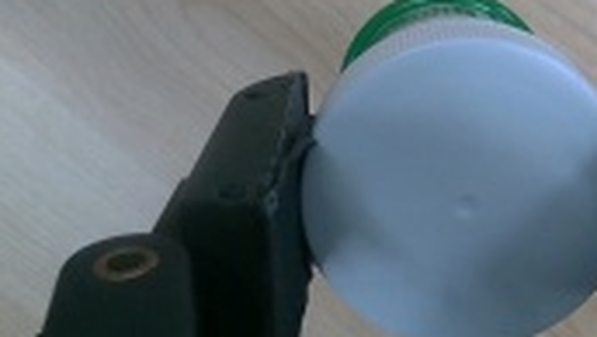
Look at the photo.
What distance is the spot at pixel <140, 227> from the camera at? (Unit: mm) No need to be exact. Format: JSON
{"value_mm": 231}
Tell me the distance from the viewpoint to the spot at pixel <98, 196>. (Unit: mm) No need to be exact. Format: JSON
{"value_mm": 230}
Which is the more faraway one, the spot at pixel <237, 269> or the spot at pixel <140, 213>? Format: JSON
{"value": "spot at pixel <140, 213>"}
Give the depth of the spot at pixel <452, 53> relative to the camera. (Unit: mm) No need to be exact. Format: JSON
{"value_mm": 81}
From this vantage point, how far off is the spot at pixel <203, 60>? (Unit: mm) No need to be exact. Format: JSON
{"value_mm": 212}
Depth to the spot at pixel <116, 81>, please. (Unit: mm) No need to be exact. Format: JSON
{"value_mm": 218}
